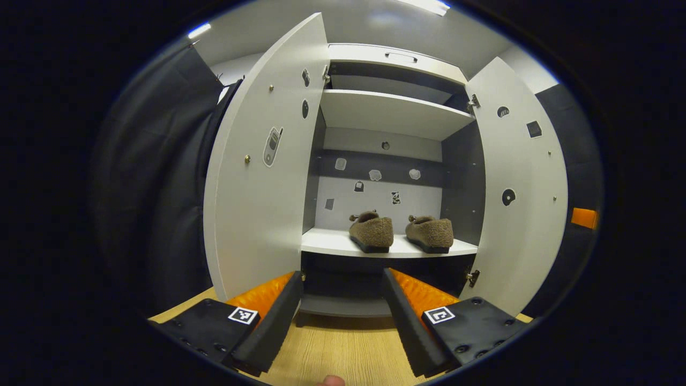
whats closer to the camera the spot at x=209, y=238 or the spot at x=417, y=142
spot at x=209, y=238

does the spot at x=437, y=308 sit closer to the lens than the spot at x=340, y=325 does
Return a boolean.
true

what depth is the spot at x=313, y=67 at
Give it in centimeters.
28.0

How far does the spot at x=248, y=108 lie from the point of view of this shot, in centimeters?
12.9

How far is the spot at x=254, y=242 from the spot at x=417, y=142, in centimeters?
69.9

Give the depth of the spot at x=254, y=242 relative to the camera. Give it in centimeters.
17.5

